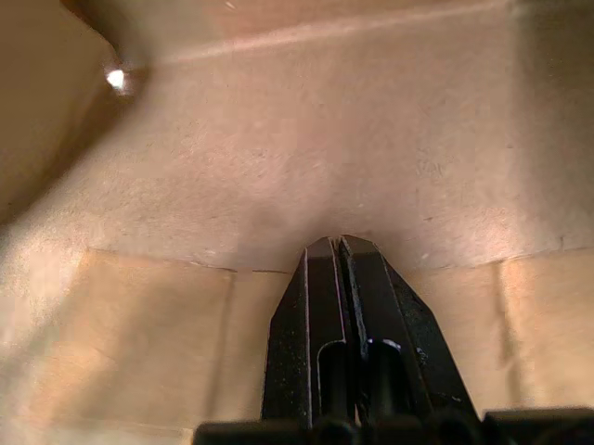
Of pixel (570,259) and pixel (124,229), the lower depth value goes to pixel (570,259).
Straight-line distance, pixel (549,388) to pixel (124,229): 12.4 cm.
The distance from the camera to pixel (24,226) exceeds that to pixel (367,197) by 2.1 cm.
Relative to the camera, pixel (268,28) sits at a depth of 13.8 cm.
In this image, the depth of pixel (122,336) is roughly 10.3 cm.
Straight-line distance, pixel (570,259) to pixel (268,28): 12.3 cm.
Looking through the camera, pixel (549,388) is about 7.9 cm away.
